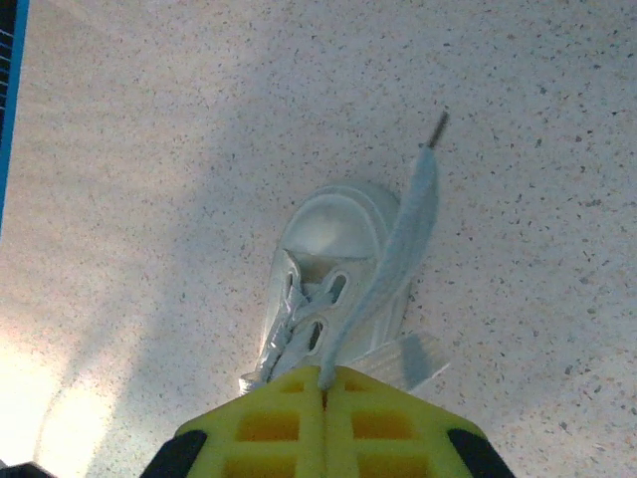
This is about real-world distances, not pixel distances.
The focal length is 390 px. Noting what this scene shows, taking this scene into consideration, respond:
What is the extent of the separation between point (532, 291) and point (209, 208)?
273 mm

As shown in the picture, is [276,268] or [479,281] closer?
[479,281]

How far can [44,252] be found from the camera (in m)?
0.505

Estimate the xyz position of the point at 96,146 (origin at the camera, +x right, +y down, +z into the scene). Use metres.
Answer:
(-0.266, -0.114, 0.459)

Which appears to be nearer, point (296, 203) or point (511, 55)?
point (511, 55)

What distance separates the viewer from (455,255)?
0.256 metres

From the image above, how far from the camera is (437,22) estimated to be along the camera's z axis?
26.8 centimetres

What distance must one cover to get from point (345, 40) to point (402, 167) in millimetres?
115

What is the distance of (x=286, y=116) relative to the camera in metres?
0.327

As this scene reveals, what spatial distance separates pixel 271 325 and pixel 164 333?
176mm

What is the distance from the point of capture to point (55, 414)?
1.554 feet

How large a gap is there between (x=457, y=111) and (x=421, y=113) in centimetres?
2.4

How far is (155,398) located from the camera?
38.9 cm

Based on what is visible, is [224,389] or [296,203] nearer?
[296,203]

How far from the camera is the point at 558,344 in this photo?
8.85 inches

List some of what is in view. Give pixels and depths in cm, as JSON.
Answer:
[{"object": "shoe", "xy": [334, 261], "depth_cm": 24.1}]

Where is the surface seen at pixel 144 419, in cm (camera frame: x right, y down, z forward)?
(-17.9, 18.1, 39.5)

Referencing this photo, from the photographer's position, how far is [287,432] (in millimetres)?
72
